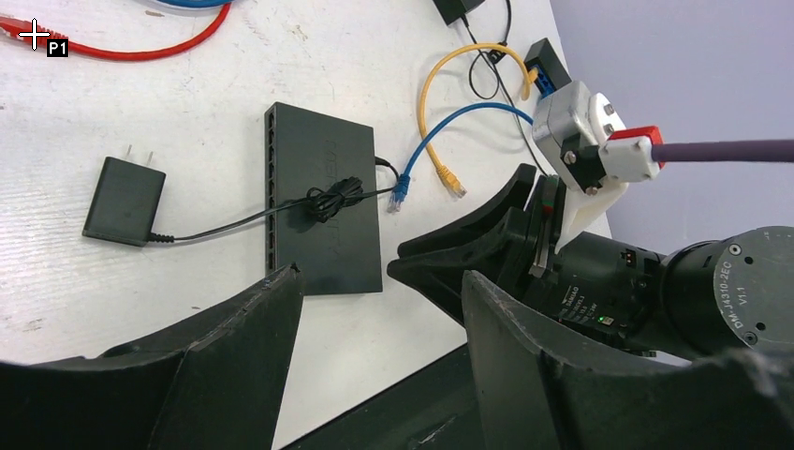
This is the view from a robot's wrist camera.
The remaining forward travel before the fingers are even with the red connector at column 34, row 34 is 167 mm.
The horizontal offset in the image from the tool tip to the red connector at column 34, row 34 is 220 mm left.
